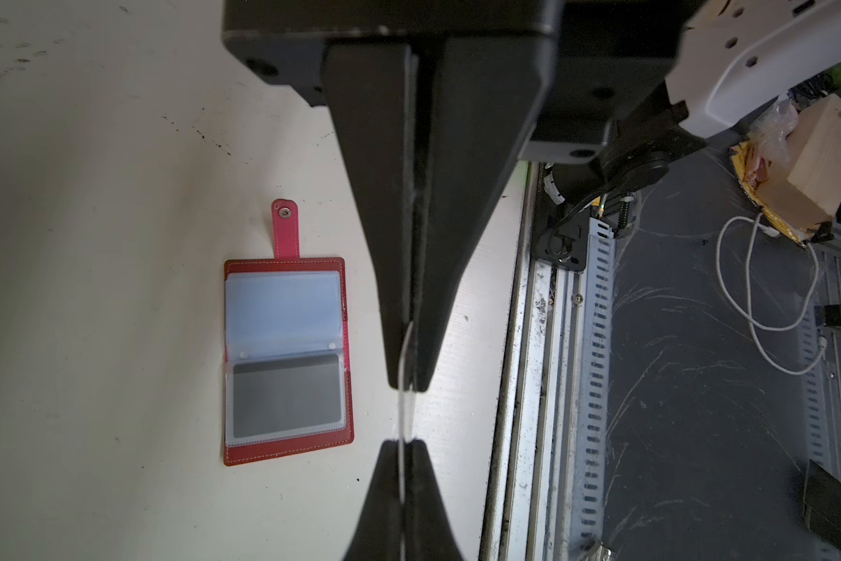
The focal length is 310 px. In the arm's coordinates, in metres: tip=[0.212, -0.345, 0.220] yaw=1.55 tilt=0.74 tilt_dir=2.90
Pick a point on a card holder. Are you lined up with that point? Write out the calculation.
Card holder: at (288, 396)
Spot straight below the gripper: (361, 395)
Error right in the picture ≈ -0.063 m
Error up in the picture ≈ 0.002 m
Picture right, in the arm's axes = (cos(yaw), sin(yaw)) = (cos(1.55), sin(1.55)) = (0.021, 1.000)
Picture up, in the arm's axes = (-sin(yaw), cos(yaw)) = (-1.000, 0.021)
Move = error right · picture right + error up · picture up = -0.063 · (0.021, 1.000) + 0.002 · (-1.000, 0.021) = (-0.003, -0.063) m
New position = tip + move = (0.212, -0.345) + (-0.003, -0.063) = (0.209, -0.408) m
Distance to move = √((-0.003)² + (-0.063)²) = 0.063 m
Lined up (within 0.02 m)? 0.063 ≥ 0.02, so no
